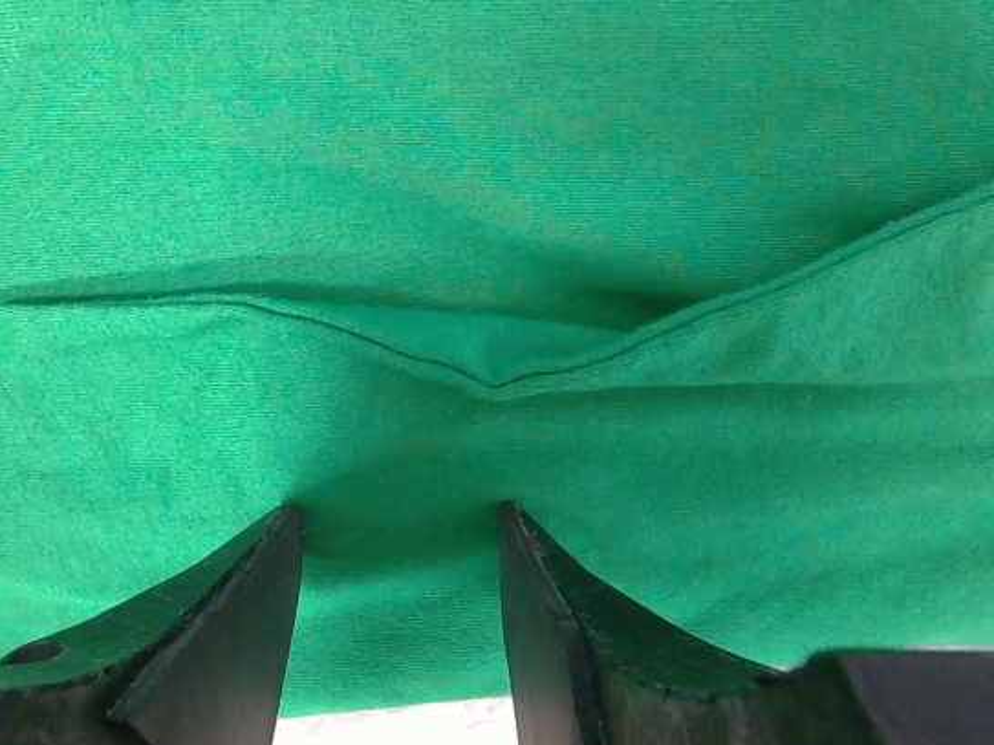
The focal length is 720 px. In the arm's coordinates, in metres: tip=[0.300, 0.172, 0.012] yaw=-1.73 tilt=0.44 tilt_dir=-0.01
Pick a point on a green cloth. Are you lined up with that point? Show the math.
Green cloth: pixel (630, 269)
Spot straight below the gripper: (397, 521)
Error right in the picture ≈ 0.041 m
Error up in the picture ≈ 0.053 m
Picture right, in the arm's axes = (cos(yaw), sin(yaw)) = (cos(-1.73), sin(-1.73)) = (-0.159, -0.987)
Picture up, in the arm's axes = (-sin(yaw), cos(yaw)) = (0.987, -0.159)
Move = error right · picture right + error up · picture up = 0.041 · (-0.159, -0.987) + 0.053 · (0.987, -0.159) = (0.046, -0.049) m
Goal = tip + move = (0.300, 0.172) + (0.046, -0.049) = (0.346, 0.123) m
Distance to move = √(0.046² + (-0.049)²) = 0.067 m
Lined up (within 0.02 m)? 0.067 ≥ 0.02, so no
